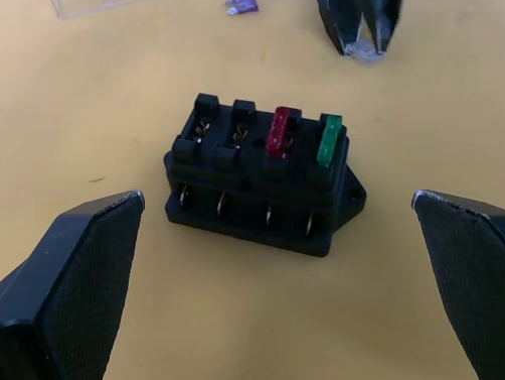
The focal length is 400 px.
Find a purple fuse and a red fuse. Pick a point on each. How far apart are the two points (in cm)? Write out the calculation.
Purple fuse: at (242, 4), depth ≈ 24.8 cm
Red fuse: at (280, 129), depth ≈ 13.7 cm
Gap across the image ≈ 9.1 cm
Depth gap = 24.8 - 13.7 = 11.1 cm
Total distance = √(gap across the image² + depth gap²) = √(9.1² + 11.1²) = 14.4 cm
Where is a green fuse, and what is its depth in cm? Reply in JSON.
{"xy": [327, 140], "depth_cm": 13.2}
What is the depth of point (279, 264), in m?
0.153
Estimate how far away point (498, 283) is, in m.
0.069
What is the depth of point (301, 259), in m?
0.153
